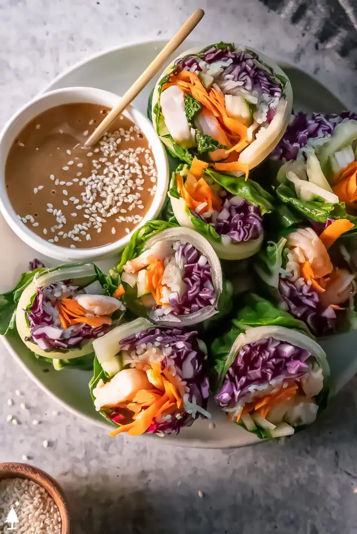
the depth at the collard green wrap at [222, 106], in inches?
13.5 in

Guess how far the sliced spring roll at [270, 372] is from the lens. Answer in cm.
33.8 cm

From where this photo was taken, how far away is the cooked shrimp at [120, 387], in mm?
332 mm

